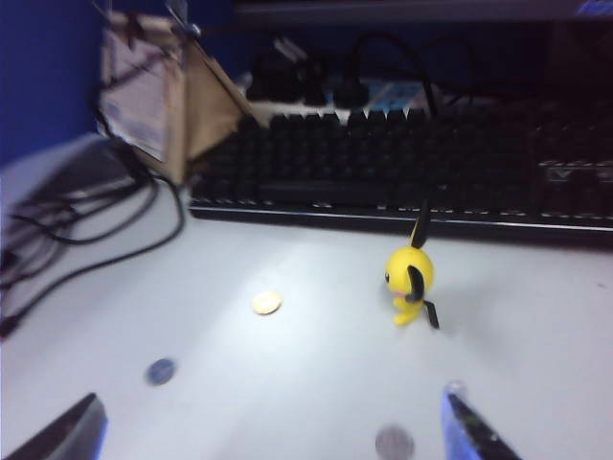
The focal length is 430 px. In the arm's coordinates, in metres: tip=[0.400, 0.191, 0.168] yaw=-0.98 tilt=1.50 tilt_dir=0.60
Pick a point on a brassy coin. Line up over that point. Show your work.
Brassy coin: pixel (266, 303)
Going straight down, the gripper lands: below the picture
Gap right in the picture ~ -0.051 m
Gap up in the picture ~ 0.165 m
Picture right, in the arm's axes = (cos(yaw), sin(yaw)) = (cos(-0.98), sin(-0.98)) = (0.557, -0.830)
Picture up, in the arm's axes = (-sin(yaw), cos(yaw)) = (0.830, 0.557)
Move = gap right * picture right + gap up * picture up = -0.051 * (0.557, -0.830) + 0.165 * (0.830, 0.557) = (0.109, 0.134) m
New position = tip + move = (0.400, 0.191) + (0.109, 0.134) = (0.509, 0.325) m
Length of the move = sqrt(0.109**2 + 0.134**2) = 0.173 m
Lined up already (within 0.02 m)? 0.173 >= 0.02, so no
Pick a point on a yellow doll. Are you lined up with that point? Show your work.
Yellow doll: pixel (411, 278)
Going straight down, the gripper lands: below the picture
Gap right in the picture ~ 0.047 m
Gap up in the picture ~ 0.124 m
Picture right, in the arm's axes = (cos(yaw), sin(yaw)) = (cos(-0.98), sin(-0.98)) = (0.557, -0.830)
Picture up, in the arm's axes = (-sin(yaw), cos(yaw)) = (0.830, 0.557)
Move = gap right * picture right + gap up * picture up = 0.047 * (0.557, -0.830) + 0.124 * (0.830, 0.557) = (0.129, 0.030) m
New position = tip + move = (0.400, 0.191) + (0.129, 0.030) = (0.529, 0.221) m
Length of the move = sqrt(0.129**2 + 0.030**2) = 0.132 m
Lined up (within 0.02 m)? 0.132 >= 0.02, so no
